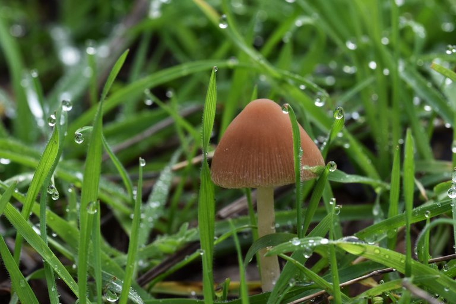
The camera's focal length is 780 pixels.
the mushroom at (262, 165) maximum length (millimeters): 41
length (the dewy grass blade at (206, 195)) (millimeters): 50
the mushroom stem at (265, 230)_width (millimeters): 3
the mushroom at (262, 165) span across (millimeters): 24
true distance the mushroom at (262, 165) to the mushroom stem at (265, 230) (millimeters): 20
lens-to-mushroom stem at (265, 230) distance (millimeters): 178
